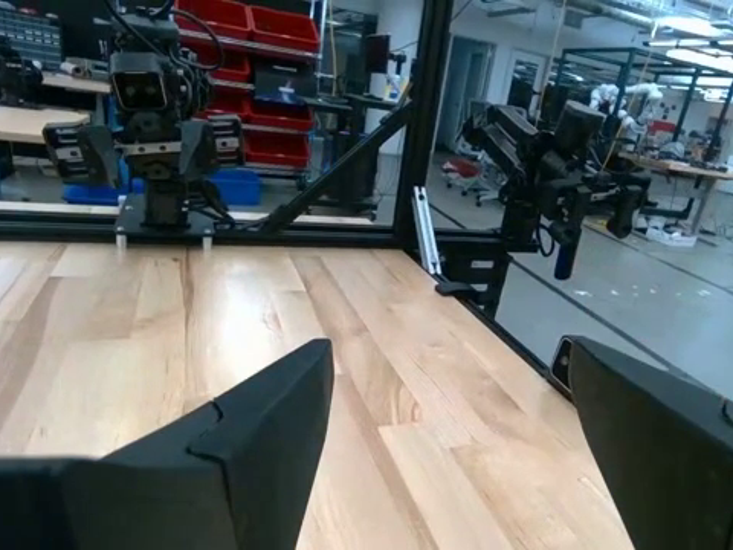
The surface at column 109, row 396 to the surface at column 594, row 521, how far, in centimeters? 37.0 cm
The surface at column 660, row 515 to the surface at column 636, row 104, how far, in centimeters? 560.8 cm
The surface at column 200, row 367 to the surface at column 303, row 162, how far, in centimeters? 507.8 cm
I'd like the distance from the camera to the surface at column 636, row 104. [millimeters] 4701 mm
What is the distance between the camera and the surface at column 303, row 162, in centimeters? 533.6 cm
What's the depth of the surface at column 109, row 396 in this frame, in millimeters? 394 mm
